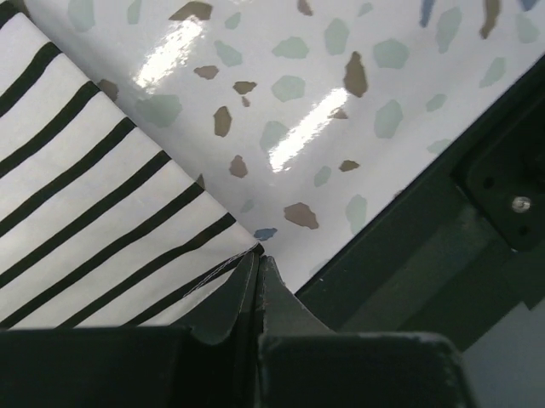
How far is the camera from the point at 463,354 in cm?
21.2

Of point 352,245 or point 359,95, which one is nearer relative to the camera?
point 359,95

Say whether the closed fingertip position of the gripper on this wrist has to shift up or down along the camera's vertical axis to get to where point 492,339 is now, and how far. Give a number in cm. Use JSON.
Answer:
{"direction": "down", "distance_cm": 6.2}

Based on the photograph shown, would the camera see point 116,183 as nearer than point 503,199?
Yes

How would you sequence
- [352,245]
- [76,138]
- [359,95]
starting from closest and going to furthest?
[76,138], [359,95], [352,245]

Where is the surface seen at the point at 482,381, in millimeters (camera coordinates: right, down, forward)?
(139, 119, 223)

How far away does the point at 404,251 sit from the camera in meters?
0.19

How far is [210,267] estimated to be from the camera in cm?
16.3

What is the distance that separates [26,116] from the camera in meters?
0.14

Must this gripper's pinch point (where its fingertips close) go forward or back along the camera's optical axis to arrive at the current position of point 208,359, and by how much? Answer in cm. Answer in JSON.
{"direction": "back", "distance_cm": 10.4}

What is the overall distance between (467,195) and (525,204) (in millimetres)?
32

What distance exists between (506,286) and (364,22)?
0.18 meters

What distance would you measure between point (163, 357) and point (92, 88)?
139 mm

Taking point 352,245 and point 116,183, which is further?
point 352,245

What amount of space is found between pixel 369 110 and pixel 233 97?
0.220 ft

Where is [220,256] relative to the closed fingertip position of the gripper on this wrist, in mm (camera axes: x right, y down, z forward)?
(-20, 0, 14)

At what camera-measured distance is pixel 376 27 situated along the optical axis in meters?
0.15

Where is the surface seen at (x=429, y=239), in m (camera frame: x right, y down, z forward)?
(0.086, 0.019, 0.188)

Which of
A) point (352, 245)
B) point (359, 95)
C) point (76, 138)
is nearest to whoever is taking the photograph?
point (76, 138)

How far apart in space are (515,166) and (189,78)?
17.2 cm

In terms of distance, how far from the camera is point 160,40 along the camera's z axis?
0.468 ft

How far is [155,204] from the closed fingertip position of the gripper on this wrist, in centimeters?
5.4

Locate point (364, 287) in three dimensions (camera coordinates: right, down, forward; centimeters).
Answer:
(4.9, 4.7, 19.0)

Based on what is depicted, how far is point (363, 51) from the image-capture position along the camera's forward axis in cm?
15.7

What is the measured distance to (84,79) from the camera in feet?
0.44

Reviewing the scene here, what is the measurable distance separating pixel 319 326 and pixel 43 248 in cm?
13.9

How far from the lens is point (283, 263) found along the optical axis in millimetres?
181
